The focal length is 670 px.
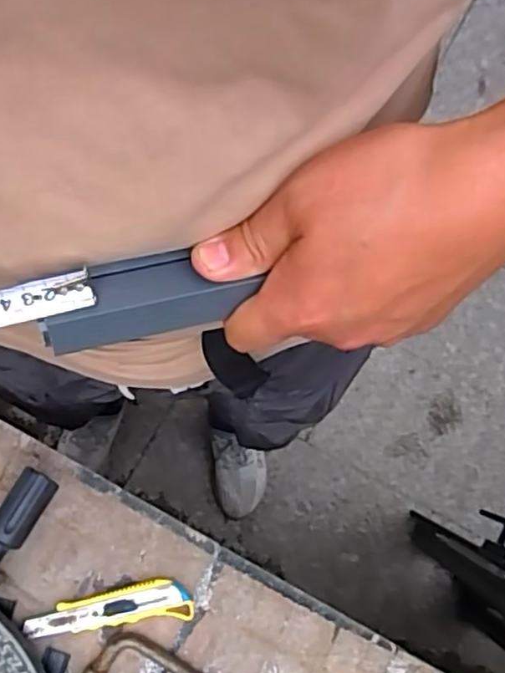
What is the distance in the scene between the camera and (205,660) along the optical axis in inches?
25.52

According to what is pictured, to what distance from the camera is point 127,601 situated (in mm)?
639

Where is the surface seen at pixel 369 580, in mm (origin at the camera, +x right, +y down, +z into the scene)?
(237, 500, 1351)

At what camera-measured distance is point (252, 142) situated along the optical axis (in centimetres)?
28.1

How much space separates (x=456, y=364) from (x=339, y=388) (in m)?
0.768

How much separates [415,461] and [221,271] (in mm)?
1211

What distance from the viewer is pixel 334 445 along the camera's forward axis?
1.438 meters

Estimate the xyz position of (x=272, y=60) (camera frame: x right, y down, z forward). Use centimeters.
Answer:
(0.6, -9.7, 24.8)

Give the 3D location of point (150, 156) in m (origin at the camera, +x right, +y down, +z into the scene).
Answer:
(-0.042, -0.072, 0.276)

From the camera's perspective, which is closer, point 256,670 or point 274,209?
point 274,209

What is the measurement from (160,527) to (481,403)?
1.001m

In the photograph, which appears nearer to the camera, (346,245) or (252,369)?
(346,245)

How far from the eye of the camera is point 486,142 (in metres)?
0.269

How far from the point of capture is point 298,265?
0.302 m

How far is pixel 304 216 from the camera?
0.962 ft

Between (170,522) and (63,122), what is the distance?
1.659 feet

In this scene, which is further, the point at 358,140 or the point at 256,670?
the point at 256,670

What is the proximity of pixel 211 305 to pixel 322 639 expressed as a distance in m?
0.465

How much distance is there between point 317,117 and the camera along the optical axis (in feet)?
0.930

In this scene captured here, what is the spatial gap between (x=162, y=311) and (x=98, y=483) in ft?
1.349

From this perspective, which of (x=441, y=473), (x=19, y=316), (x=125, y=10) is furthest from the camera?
(x=441, y=473)

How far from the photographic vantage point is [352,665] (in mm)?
658

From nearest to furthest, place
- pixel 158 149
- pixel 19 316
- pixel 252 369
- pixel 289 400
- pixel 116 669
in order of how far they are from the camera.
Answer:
pixel 158 149
pixel 19 316
pixel 252 369
pixel 116 669
pixel 289 400
